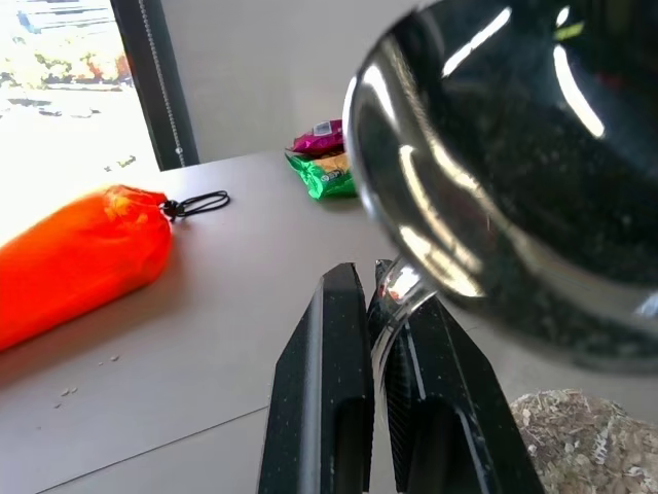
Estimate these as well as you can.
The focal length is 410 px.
Straight-line distance, the point at (247, 95) to the point at (640, 463) (centimetres)?
69.4 cm
is the point at (247, 95) behind the point at (640, 463) depth-wise
Yes or no?
yes
Which of the point at (590, 450) and the point at (466, 343) is the camera farther from?
the point at (590, 450)
What's the depth to the point at (65, 261) (centimetres)?
27.1 cm
How far away does the point at (380, 313) sit from the point where this was shot (centimetres)?
7.6 cm
